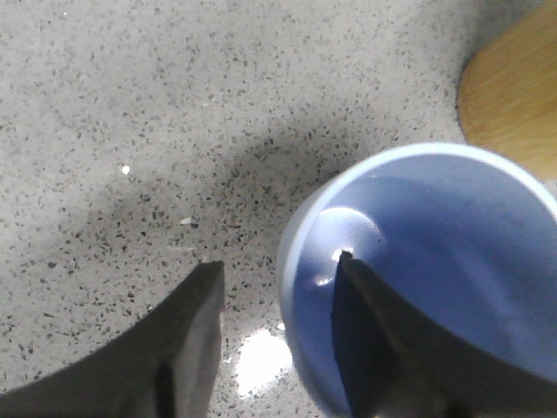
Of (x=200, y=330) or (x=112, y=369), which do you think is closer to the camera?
(x=112, y=369)

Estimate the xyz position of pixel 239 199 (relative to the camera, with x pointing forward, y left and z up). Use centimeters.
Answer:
(20.6, 1.9, -0.5)

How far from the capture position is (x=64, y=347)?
0.619 feet

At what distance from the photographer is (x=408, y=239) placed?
0.185 m

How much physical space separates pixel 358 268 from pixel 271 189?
104 millimetres

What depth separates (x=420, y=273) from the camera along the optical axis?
0.583 ft

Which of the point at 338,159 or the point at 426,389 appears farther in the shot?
the point at 338,159

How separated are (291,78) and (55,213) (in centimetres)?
12.9

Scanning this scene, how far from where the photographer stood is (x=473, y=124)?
0.216m

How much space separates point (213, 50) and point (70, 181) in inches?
3.64

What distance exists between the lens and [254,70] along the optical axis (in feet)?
0.704

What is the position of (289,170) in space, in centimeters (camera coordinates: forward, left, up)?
(21.1, -0.5, 1.0)

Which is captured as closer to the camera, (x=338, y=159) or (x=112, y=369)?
(x=112, y=369)

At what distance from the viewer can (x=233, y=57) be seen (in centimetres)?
21.4

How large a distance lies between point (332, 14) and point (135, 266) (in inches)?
6.29

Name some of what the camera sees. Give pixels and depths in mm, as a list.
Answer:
- cup (434, 261): 170 mm

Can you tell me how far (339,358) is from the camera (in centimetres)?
11.4

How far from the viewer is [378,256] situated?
20.3 cm
